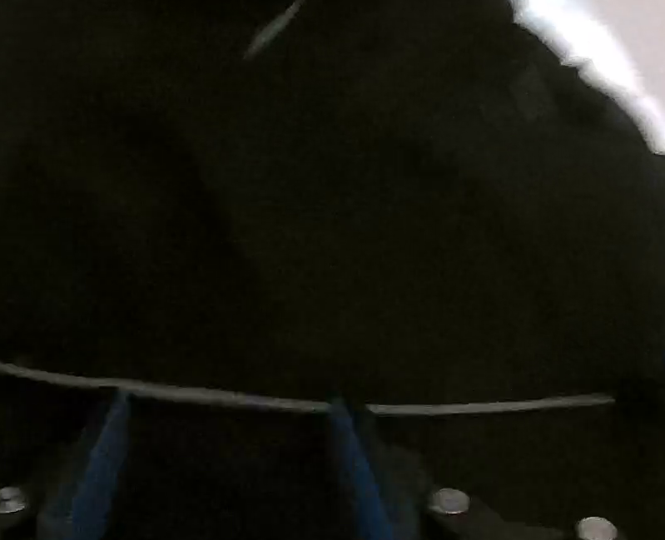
hey which is further back, the surface at <195, 251> or the surface at <417, 213> Answer: The surface at <417, 213>.
camera to the surface at <570, 397> distance pls Answer: 176 millimeters.
Camera distance of the surface at <273, 479>? Answer: 122 millimeters.
I need to know which is nearer the camera, the surface at <600, 49> or the surface at <334, 314>. Answer: The surface at <334, 314>.
Estimate depth: the surface at <558, 41>. Answer: 375 millimeters.
